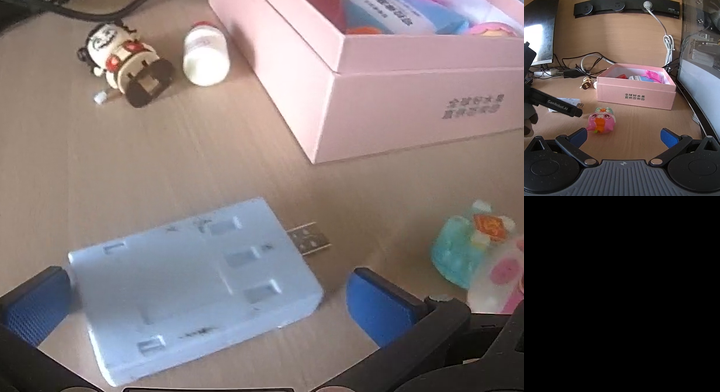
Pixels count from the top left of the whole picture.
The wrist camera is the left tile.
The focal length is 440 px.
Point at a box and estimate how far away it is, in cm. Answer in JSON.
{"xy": [409, 88], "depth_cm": 18.8}
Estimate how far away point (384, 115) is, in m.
0.196
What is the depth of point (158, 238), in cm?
15.6
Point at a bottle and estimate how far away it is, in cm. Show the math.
Position in the image: (205, 54)
Opposite edges: (183, 54), (229, 54)
Size in the image = 229 - 183 = 46 px
Actual size ≈ 2.6 cm
Depth = focal length · actual size / size in the image = 440 · 2.6 / 46 = 24.9 cm
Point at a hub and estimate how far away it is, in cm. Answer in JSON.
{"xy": [194, 287], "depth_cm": 14.1}
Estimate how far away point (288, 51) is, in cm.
21.4
